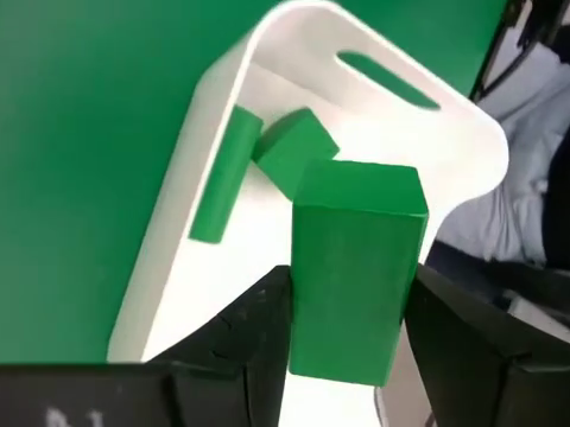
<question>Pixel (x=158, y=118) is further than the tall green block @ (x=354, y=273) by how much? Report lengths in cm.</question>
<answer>9.7</answer>
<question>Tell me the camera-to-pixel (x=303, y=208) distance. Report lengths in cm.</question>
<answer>8.5</answer>
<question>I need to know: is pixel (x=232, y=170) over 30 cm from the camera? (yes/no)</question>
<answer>No</answer>
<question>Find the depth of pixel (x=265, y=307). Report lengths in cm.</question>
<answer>7.6</answer>
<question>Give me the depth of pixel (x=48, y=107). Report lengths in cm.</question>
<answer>16.5</answer>
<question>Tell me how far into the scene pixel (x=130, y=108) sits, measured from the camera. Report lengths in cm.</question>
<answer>18.0</answer>
